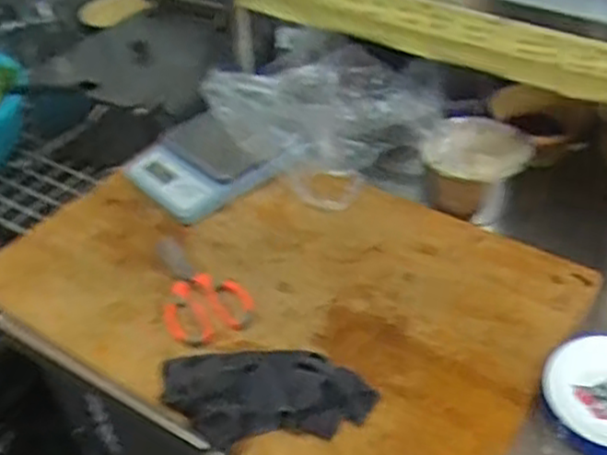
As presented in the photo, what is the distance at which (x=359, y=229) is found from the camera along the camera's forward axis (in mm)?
954

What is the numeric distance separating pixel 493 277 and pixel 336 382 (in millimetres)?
259

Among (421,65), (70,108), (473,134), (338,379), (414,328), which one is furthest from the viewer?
(70,108)

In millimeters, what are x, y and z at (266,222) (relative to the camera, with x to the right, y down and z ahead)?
(-48, -7, 958)

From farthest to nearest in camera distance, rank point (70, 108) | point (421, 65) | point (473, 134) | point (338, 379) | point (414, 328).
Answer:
1. point (70, 108)
2. point (473, 134)
3. point (421, 65)
4. point (414, 328)
5. point (338, 379)

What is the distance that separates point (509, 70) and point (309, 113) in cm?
27.7

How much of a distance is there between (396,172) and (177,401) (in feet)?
1.442

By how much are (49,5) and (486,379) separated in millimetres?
990

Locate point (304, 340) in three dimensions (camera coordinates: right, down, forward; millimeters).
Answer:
(1, 129, 827)

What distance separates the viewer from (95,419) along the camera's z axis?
3.192ft

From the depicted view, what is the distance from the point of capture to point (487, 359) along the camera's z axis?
0.815 meters

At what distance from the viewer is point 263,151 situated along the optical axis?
101.4cm

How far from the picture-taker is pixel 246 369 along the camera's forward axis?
769 mm

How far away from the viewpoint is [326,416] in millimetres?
747

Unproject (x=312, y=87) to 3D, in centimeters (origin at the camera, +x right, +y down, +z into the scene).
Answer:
(1.3, -19.4, 100.5)

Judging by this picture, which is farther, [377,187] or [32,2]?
[32,2]

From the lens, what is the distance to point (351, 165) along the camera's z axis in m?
1.001

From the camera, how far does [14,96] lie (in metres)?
1.222

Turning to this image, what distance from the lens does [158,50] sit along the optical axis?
125.9 cm

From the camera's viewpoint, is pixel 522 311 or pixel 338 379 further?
pixel 522 311

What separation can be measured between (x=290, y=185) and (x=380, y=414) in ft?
1.169

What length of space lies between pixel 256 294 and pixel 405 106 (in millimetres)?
317

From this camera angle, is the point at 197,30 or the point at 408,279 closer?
the point at 408,279
